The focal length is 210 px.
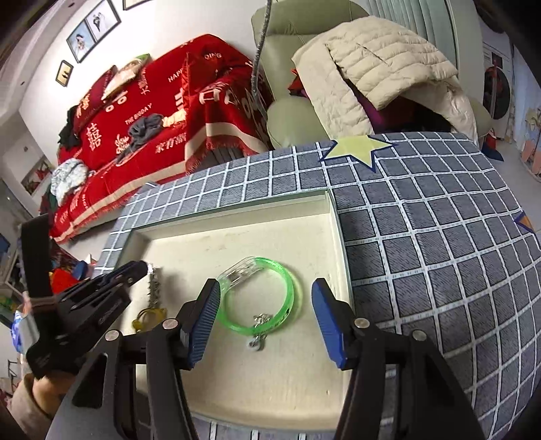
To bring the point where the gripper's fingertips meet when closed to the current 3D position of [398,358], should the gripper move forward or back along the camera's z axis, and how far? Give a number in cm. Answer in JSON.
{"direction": "back", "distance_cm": 7.0}

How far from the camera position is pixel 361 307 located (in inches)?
6.10

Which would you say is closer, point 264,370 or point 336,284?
point 264,370

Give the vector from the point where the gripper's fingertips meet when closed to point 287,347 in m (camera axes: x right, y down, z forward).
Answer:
(0.018, 0.060, 0.024)

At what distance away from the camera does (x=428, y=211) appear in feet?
0.60

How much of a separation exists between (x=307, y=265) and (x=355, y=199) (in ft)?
0.33

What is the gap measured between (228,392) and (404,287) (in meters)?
0.18

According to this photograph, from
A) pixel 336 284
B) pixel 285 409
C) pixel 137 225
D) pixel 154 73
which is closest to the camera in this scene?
pixel 285 409

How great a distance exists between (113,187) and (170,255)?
3.888ft

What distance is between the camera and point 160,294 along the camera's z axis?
0.736 ft

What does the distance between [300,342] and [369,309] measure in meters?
0.07

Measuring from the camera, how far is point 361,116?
40.5 cm

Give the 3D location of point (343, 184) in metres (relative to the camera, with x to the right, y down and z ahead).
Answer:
(0.100, -0.059, 0.246)

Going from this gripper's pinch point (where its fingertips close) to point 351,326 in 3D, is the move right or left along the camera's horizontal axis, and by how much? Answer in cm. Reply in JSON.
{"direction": "right", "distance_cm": 3.4}

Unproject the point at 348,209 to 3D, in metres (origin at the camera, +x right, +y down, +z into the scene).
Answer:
(0.095, -0.025, 0.221)

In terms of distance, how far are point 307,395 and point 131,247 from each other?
299mm

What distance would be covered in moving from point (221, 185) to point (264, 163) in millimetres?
77

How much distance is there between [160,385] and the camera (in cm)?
4.4

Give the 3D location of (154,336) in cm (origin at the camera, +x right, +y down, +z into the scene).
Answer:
(-4.3, 4.1, 6.6)

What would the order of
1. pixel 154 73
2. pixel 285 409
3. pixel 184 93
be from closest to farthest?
pixel 285 409
pixel 184 93
pixel 154 73

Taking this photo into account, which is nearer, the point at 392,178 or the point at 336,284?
the point at 336,284

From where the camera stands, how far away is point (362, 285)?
0.17 m

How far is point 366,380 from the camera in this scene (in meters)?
0.05

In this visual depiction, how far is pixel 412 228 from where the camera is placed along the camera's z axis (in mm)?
179

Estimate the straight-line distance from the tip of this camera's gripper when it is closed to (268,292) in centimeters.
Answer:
6.4

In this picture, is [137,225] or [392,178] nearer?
[392,178]

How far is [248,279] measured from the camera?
20.5cm
